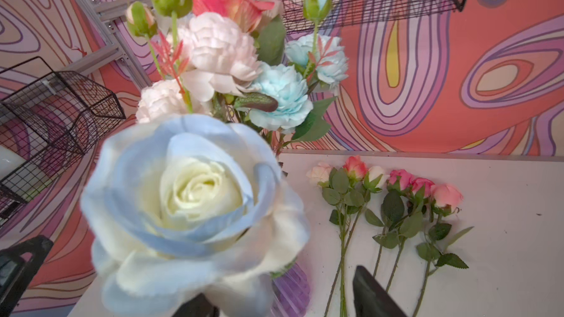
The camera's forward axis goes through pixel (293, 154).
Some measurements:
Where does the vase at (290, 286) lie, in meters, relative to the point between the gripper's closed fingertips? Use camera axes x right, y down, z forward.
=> 0.012, 0.137, 0.236
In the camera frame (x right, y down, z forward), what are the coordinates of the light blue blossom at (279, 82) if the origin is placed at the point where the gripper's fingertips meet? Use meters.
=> -0.002, -0.113, 0.094
